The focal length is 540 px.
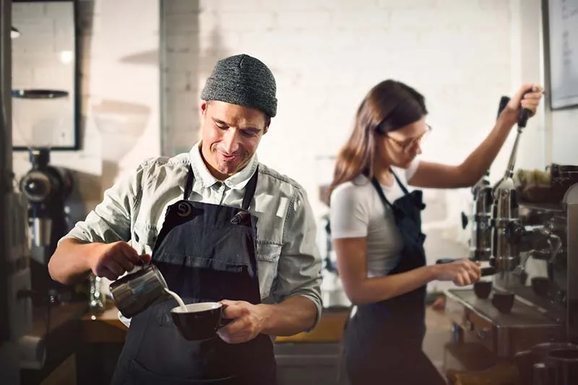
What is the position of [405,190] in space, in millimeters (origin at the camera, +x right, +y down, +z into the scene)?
(301, -6, 1391)

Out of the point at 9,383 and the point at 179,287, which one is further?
the point at 9,383

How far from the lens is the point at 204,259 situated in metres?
1.26

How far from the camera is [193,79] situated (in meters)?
1.41

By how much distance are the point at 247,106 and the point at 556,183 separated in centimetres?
84

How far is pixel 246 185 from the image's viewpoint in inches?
52.7

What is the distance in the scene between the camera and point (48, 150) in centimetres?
148

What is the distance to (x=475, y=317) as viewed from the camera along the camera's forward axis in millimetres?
1408

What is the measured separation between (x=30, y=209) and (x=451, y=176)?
1134 millimetres

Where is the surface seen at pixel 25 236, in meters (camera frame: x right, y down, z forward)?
(-0.72, 0.12, 1.47)

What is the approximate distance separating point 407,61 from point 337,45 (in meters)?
0.18

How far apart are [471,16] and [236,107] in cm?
67

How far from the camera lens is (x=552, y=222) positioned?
4.63 ft

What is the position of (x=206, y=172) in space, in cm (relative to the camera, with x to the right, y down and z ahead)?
(-20, -5, 132)

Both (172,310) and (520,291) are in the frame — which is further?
(520,291)

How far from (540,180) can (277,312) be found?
77 cm

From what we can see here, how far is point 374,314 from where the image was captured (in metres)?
1.40

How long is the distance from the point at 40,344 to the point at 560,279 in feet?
4.66

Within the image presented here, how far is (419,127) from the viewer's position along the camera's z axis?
1.38 m

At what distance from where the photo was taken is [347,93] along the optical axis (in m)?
1.40
